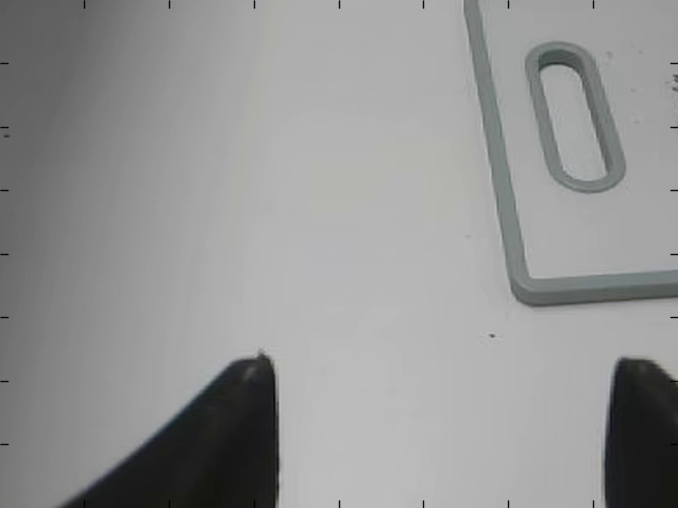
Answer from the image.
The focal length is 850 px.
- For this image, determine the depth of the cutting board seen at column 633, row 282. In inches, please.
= 15.0
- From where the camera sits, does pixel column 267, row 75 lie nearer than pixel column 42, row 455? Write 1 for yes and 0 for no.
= 0
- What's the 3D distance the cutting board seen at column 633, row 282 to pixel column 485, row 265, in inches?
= 2.7
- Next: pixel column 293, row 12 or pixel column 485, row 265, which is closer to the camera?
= pixel column 485, row 265
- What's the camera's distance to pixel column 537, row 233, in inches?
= 15.9
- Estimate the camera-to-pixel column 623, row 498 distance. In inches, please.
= 4.3
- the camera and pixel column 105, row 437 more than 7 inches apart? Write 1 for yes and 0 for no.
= 1
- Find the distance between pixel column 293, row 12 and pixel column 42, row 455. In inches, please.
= 11.4
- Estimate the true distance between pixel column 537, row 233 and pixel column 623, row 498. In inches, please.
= 11.9
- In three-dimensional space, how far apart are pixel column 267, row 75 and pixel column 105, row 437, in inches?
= 8.7
